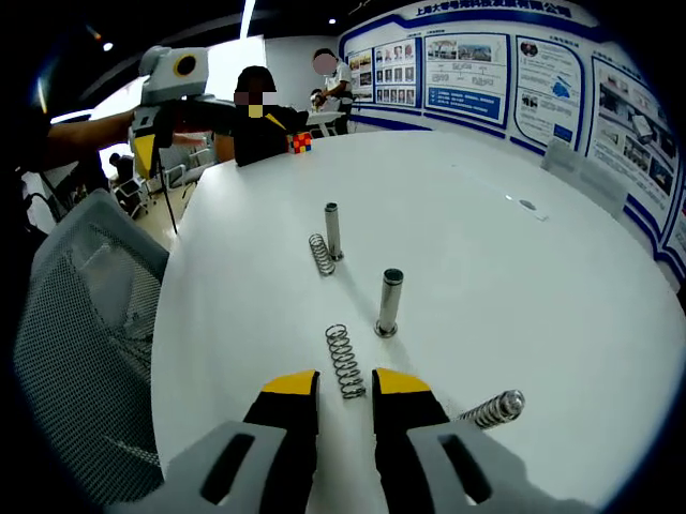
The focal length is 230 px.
(1) What is the true 3D distance from pixel column 516, row 182 to pixel column 465, row 367? Measure in centimetres.
Solution: 51 centimetres
(2) Say how much deeper pixel column 218, row 95 sits than pixel column 430, row 114. Measure in centimetres.
Solution: 66 centimetres
(3) Depth to pixel column 353, row 375, please. Measure in centimetres.
Solution: 14 centimetres
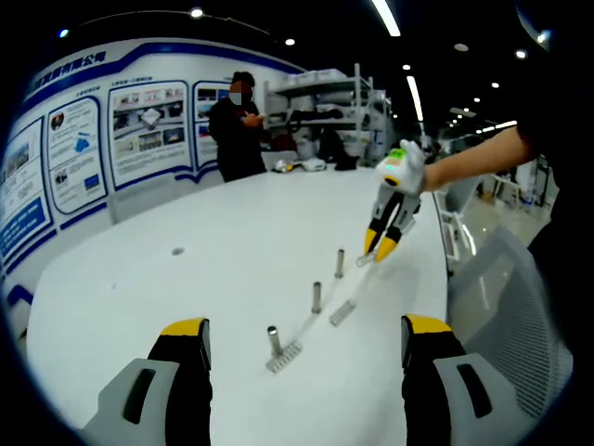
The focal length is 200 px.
(4) What is the true 3D distance from pixel column 220, row 379 to pixel column 295, row 180? Measure in centimetres.
Solution: 107 centimetres
(5) Say how much deeper pixel column 295, row 180 sits than pixel column 220, row 379. Measure in centimetres.
Solution: 96 centimetres
(6) Depth to pixel column 289, row 110, please. Measure in centimetres.
Solution: 267 centimetres
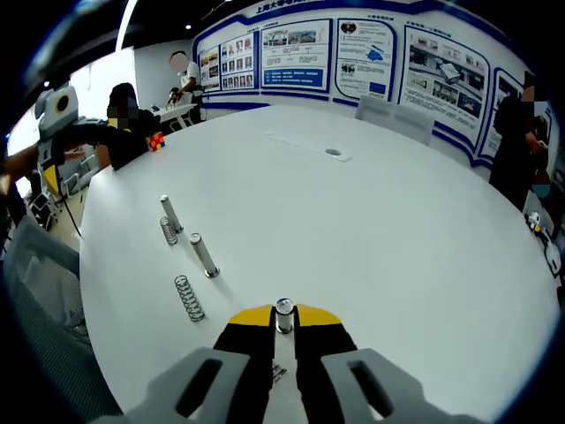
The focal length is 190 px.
(7) What is the true 3D distance from pixel column 252, row 93 to pixel column 414, row 192? Measure in centimetres.
Solution: 315 centimetres
(8) Say how much deeper pixel column 252, row 93 sits than pixel column 332, row 79. Measure in centimetres.
Solution: 88 centimetres
(9) Depth to pixel column 406, row 276, please. Measure in centimetres.
Solution: 18 centimetres
